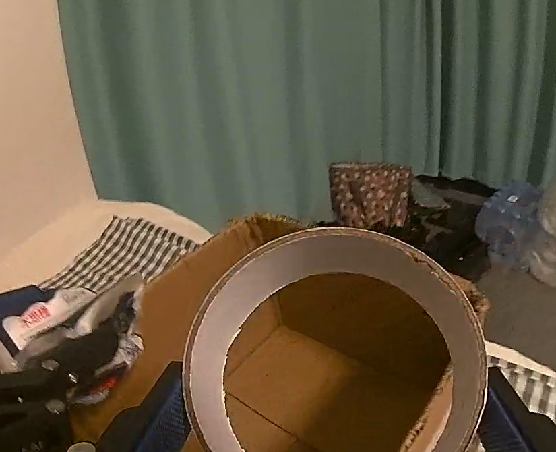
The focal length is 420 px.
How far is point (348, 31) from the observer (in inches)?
52.54

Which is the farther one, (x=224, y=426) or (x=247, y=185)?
(x=247, y=185)

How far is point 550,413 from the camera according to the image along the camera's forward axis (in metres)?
0.285

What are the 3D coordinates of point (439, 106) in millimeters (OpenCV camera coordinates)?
(740, -575, 1795)

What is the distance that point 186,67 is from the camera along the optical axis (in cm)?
89.3

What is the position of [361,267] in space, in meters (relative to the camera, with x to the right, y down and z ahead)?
(0.022, 0.011, 0.111)

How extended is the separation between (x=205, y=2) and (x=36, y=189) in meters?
0.557

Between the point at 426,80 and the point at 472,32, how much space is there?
1.062ft

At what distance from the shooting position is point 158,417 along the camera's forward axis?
0.081 m

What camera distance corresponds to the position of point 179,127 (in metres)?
0.944

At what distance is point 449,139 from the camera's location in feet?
6.113

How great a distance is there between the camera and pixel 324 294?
1.186ft

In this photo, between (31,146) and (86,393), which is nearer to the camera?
(86,393)

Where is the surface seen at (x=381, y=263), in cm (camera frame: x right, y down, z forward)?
(2.7, 1.0, 10.7)

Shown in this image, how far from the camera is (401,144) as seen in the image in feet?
6.028

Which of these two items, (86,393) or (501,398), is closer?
(501,398)

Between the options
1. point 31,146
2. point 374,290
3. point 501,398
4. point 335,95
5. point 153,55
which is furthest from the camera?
point 335,95

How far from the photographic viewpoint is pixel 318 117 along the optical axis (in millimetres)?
1352

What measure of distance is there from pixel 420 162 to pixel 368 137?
1.489ft

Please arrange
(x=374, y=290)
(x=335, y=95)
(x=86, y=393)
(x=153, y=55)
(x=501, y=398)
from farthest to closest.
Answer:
1. (x=335, y=95)
2. (x=153, y=55)
3. (x=374, y=290)
4. (x=86, y=393)
5. (x=501, y=398)

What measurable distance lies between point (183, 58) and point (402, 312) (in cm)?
79.8

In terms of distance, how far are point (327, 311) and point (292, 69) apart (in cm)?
99.2

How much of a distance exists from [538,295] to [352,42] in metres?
1.110
